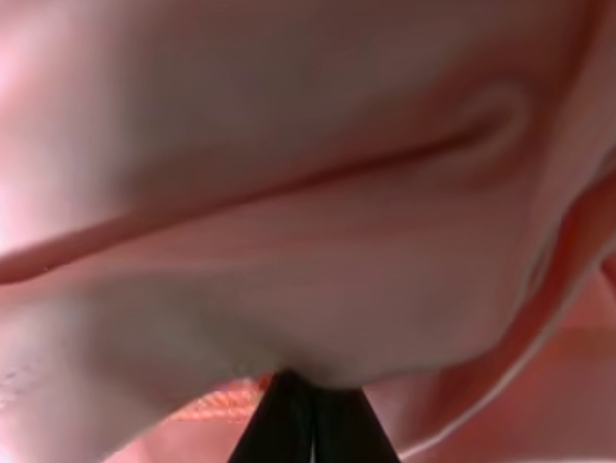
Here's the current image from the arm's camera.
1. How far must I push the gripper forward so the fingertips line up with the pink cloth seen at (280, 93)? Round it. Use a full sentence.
Only counting the approach direction, the pink cloth seen at (280, 93) is forward of the fingertip plane by 0.02 m.
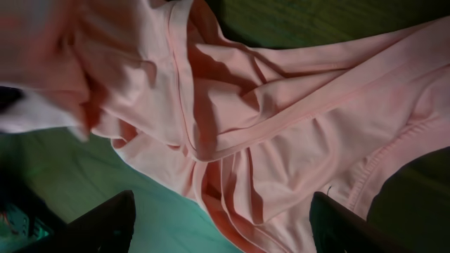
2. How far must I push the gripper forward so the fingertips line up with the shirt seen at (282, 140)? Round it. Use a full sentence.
Only counting the approach direction, the shirt seen at (282, 140) is forward of the fingertip plane by 0.12 m.
